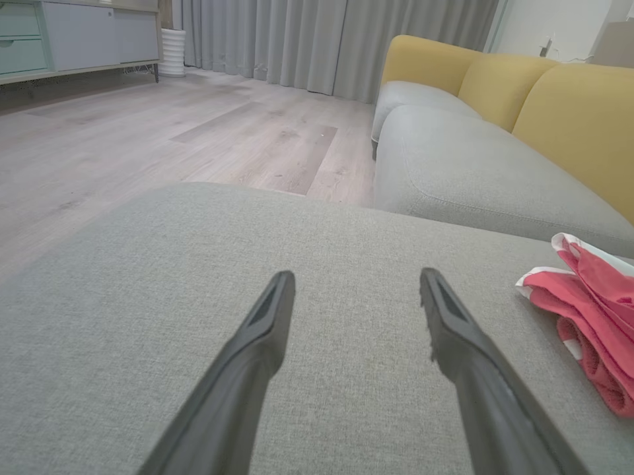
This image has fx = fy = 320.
Judging by eye, the point at (299, 110) is 2.69 m from the camera.
The point at (87, 184) lies at roughly 1.17 m from the camera.
Comparing the point at (609, 282) and the point at (68, 18), the more distant object is the point at (68, 18).
Looking at the point at (279, 49) and the point at (392, 330), the camera sits closer to the point at (392, 330).
The point at (90, 150) is at a depth of 1.42 m.
